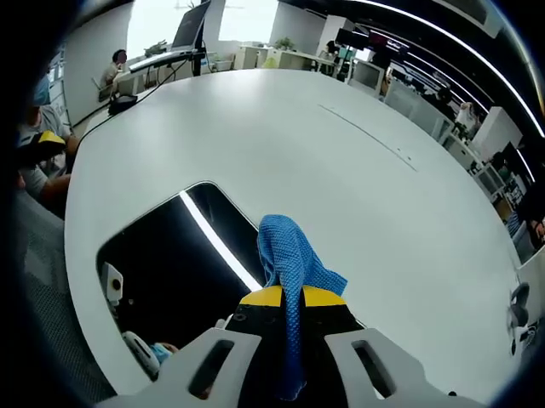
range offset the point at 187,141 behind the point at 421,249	1.6 inches
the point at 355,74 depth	56.6 inches
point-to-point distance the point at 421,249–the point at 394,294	3.5 inches
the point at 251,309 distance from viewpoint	3.1 inches
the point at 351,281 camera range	5.5 inches
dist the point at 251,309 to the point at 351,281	3.9 inches
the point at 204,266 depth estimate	4.9 inches
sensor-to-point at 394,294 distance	5.4 inches
